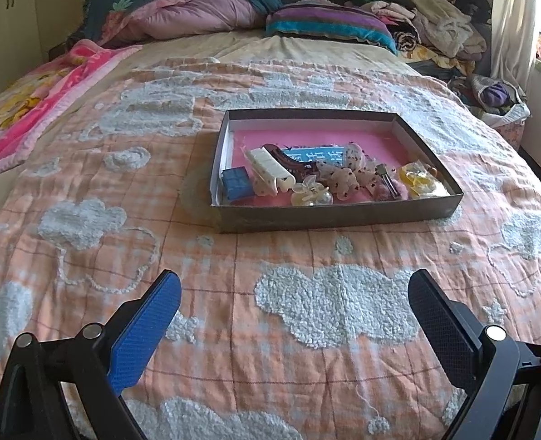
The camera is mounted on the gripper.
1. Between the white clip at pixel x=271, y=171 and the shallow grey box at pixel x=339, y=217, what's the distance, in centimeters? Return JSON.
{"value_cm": 9.0}
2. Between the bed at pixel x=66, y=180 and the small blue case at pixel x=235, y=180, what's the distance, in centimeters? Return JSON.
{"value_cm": 28.3}
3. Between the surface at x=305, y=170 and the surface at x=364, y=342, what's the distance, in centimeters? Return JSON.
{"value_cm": 20.8}
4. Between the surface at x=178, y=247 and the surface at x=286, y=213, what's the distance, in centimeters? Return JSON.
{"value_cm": 11.8}
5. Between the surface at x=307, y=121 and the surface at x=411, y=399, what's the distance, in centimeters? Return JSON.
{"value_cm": 41.8}
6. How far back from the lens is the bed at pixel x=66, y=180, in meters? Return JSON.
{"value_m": 0.350}
